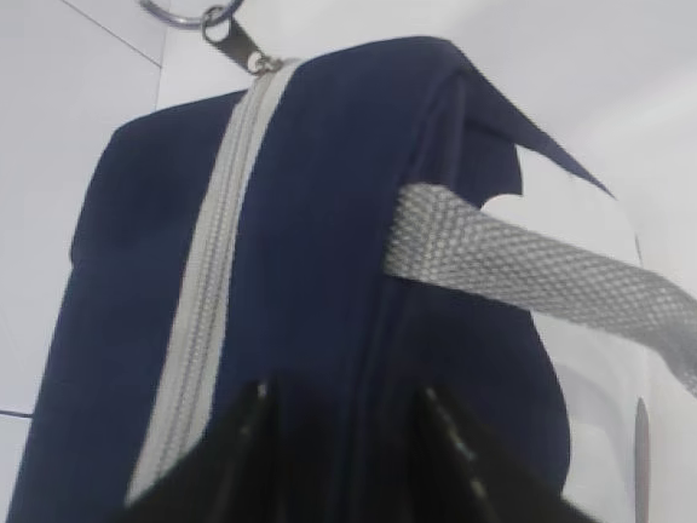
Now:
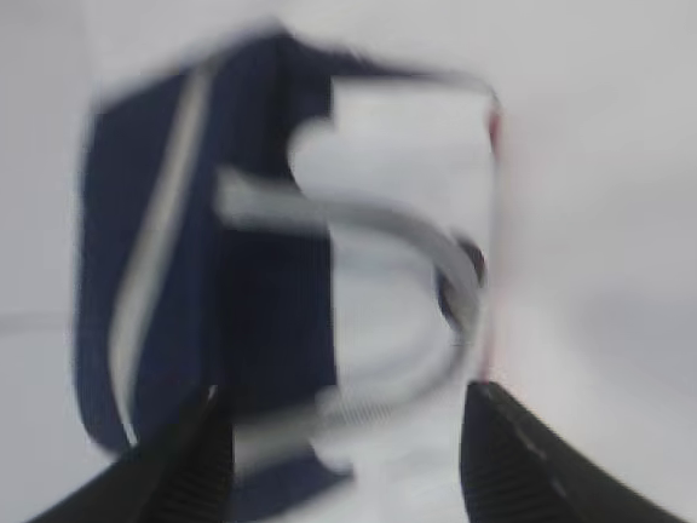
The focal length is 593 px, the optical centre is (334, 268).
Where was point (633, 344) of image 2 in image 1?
out of view
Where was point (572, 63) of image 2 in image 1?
out of view
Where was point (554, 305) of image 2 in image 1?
out of view
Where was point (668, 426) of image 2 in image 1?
out of view
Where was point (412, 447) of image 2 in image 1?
out of view
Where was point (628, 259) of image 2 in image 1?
out of view
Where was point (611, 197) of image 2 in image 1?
out of view
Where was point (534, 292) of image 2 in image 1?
out of view
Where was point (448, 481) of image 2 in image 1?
out of view
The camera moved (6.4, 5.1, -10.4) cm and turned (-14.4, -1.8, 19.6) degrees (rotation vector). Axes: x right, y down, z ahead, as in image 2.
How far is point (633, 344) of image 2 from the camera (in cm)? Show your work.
In image 1: out of view, so can't triangulate
Depth by eye ≈ 29.6 cm
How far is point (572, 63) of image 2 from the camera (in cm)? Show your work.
In image 1: out of view, so can't triangulate
Depth by eye ≈ 30.6 cm
